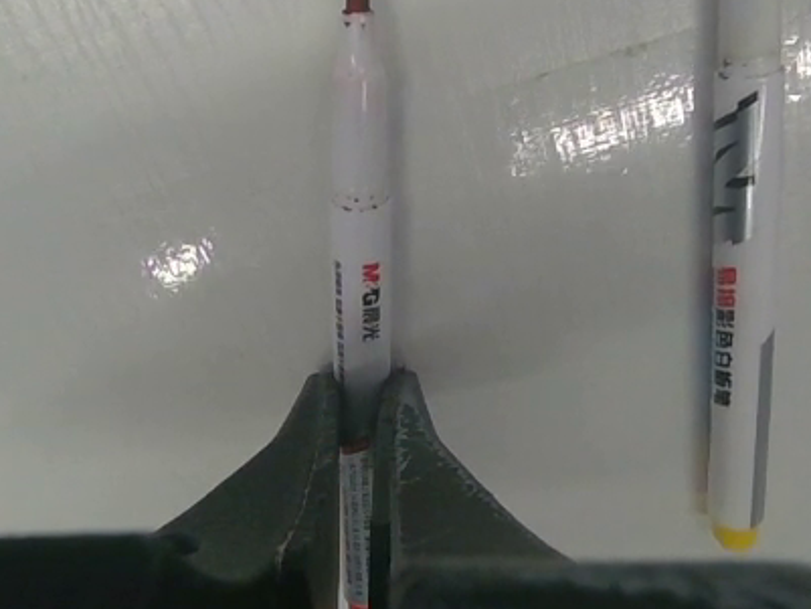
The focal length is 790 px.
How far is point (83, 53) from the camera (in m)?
0.12
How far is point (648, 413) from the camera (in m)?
0.15
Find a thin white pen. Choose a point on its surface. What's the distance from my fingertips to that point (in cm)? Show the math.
Where the fingertips would meet: pixel (367, 388), depth ≈ 14.8 cm
Thin white pen: pixel (749, 81), depth ≈ 11.4 cm
Forward = object depth - fingertip depth = 11.4 - 14.8 = -3.4 cm
Right of the fingertips ≈ 5.8 cm
Down from the fingertips ≈ -5.0 cm
Straight-line distance = √(forward² + right² + down²) = √((-3.4)² + 5.8² + (-5.0)²) = 8.4 cm
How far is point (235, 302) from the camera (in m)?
0.14
